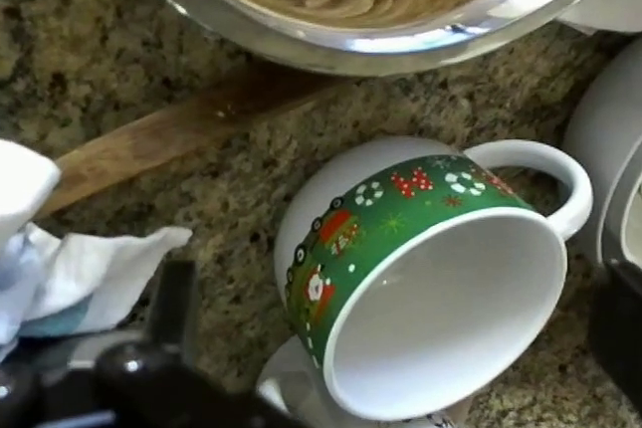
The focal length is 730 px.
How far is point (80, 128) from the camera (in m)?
0.293
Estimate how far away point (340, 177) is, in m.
0.313
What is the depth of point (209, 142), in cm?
28.9
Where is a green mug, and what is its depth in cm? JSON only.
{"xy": [380, 235], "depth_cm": 27.9}
